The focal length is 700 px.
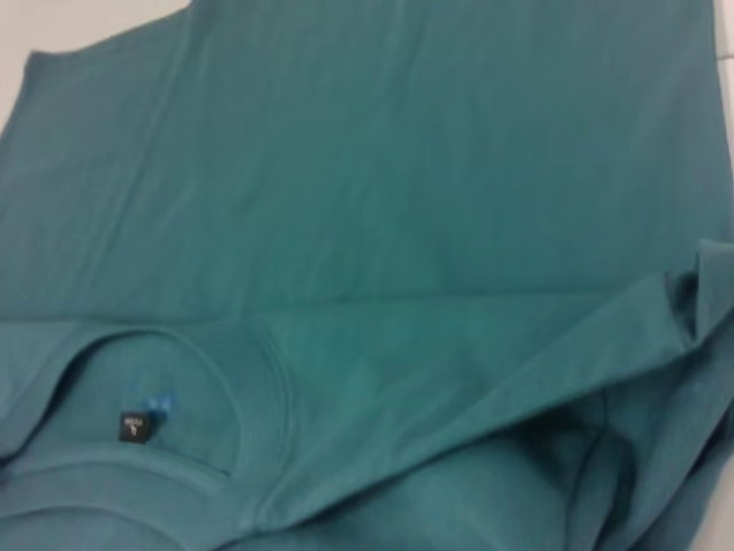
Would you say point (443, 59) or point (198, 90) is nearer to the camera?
point (443, 59)

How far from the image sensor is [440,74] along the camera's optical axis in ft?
1.25

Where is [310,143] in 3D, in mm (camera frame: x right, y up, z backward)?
(-32, 76, -401)

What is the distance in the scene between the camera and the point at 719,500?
0.22 m

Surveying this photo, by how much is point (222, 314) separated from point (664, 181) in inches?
8.48

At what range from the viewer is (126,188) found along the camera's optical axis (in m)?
0.47

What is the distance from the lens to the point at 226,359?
0.34 meters

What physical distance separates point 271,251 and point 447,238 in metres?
0.10

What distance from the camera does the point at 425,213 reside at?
33.1 cm

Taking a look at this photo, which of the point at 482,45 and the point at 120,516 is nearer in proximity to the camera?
the point at 120,516

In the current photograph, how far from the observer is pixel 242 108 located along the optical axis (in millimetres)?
452

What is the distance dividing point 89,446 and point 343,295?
0.491 feet

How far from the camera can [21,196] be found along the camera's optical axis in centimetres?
52.5

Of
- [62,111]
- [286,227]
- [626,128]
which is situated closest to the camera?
[626,128]

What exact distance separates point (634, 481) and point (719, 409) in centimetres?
3.6

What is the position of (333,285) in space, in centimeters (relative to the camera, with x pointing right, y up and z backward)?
(-1.6, -0.5, -33.3)

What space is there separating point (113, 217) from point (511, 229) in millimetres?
272

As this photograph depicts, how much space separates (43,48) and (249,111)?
332 millimetres

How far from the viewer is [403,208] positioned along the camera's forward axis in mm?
339

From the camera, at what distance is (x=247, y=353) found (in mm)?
335

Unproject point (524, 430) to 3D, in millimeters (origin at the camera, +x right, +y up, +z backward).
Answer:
(57, -56, -254)

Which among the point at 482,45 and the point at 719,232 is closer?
the point at 719,232

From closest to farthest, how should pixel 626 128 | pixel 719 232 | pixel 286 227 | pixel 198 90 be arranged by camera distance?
pixel 719 232 → pixel 626 128 → pixel 286 227 → pixel 198 90
